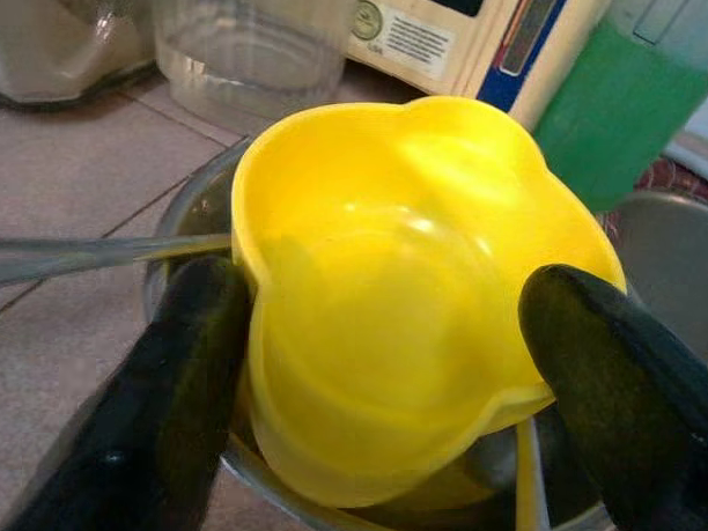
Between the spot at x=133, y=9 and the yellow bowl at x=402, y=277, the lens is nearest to the yellow bowl at x=402, y=277.
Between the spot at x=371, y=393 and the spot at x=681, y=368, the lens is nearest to the spot at x=681, y=368.
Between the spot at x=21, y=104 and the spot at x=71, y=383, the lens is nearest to the spot at x=71, y=383.
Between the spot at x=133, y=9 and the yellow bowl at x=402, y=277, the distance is 16.4 cm.
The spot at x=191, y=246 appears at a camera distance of 13.2 cm.
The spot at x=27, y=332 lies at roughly 14.3 cm from the camera.
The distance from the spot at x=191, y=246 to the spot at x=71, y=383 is 5.4 cm.
